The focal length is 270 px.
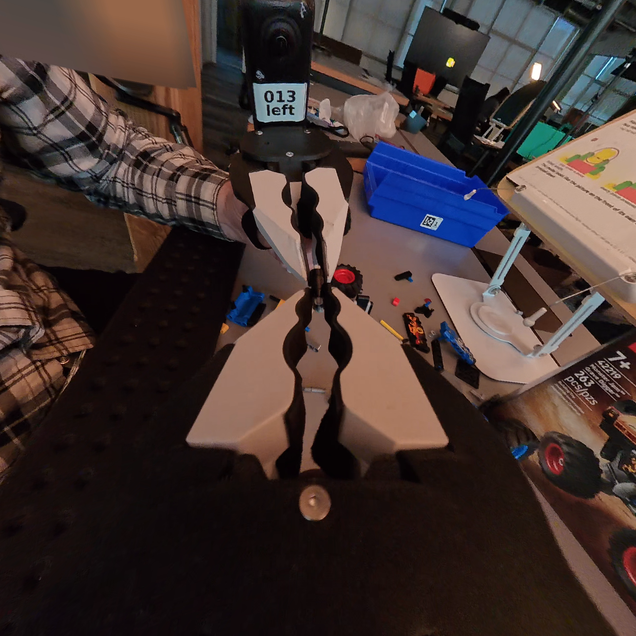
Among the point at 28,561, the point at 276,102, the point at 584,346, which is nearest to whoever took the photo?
the point at 28,561

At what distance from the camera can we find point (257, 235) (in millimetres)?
205

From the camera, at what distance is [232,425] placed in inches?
2.64

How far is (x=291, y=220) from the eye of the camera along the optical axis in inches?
6.44

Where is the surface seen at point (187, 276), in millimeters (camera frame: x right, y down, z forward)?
(-150, -48, 308)

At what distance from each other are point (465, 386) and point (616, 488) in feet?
0.479

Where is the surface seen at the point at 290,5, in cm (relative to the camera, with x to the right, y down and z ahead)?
(-1.6, -18.0, 15.3)

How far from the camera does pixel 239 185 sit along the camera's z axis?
0.601 ft

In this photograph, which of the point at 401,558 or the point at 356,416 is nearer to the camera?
the point at 401,558

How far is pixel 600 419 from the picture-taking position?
0.226m

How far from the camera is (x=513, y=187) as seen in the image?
40.3 cm

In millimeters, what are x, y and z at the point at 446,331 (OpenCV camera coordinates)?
(174, 19, 360)

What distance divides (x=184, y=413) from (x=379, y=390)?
2.10 inches

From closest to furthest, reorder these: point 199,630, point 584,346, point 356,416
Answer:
point 199,630, point 356,416, point 584,346

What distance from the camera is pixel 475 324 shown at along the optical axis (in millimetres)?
435

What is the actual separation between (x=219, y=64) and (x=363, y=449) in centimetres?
658.6

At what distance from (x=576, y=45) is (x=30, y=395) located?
55.26 inches

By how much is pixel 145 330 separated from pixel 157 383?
5.9cm

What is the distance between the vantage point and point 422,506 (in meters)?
0.049

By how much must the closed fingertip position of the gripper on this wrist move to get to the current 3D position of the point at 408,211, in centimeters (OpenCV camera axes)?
(19.7, -21.6, 42.8)

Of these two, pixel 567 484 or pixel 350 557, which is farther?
pixel 567 484

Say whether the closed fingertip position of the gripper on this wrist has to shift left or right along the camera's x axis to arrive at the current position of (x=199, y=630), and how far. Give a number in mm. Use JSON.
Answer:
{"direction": "left", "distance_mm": 17}

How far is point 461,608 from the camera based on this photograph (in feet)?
0.126

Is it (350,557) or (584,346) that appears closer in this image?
(350,557)

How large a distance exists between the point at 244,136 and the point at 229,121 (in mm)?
3567

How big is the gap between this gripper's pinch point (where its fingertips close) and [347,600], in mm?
127

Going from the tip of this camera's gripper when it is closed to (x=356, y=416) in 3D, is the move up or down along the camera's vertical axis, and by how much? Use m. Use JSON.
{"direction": "down", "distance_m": 0.041}
